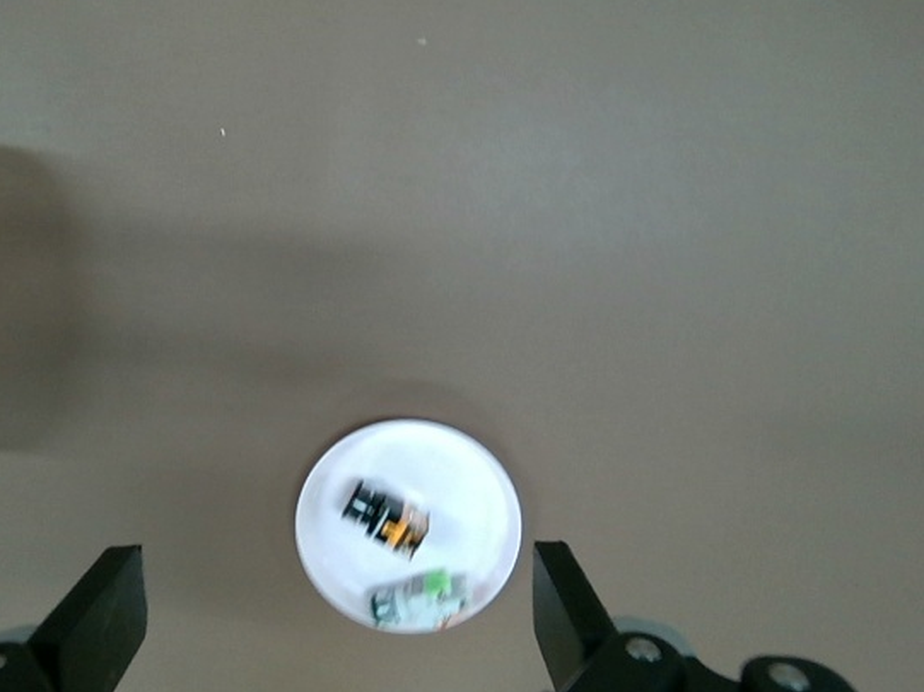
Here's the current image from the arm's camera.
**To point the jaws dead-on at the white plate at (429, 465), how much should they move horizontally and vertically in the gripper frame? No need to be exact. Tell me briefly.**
Move 5cm right and 11cm down.

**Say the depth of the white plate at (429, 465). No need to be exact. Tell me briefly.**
Roughly 54cm from the viewpoint.

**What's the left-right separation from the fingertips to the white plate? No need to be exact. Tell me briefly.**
Maybe 5cm right.

